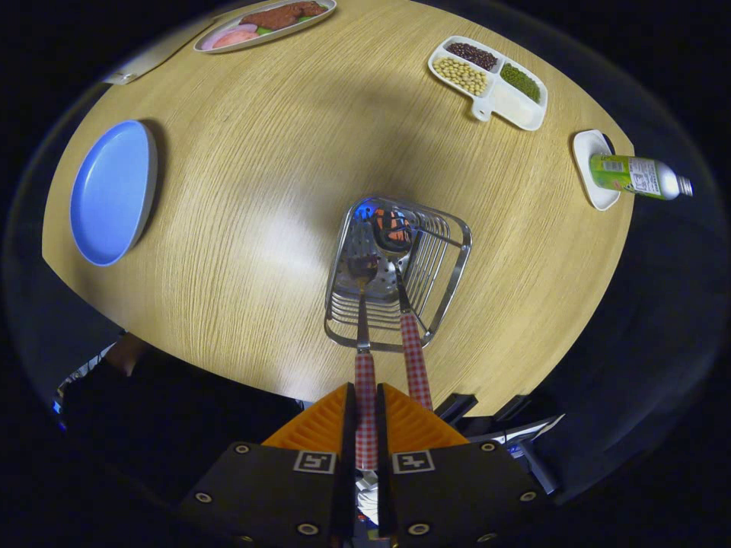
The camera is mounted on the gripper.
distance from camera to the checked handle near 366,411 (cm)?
Its depth is about 11.7 cm.
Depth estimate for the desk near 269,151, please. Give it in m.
The desk near 269,151 sits about 0.197 m away.
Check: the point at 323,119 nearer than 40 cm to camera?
Yes.
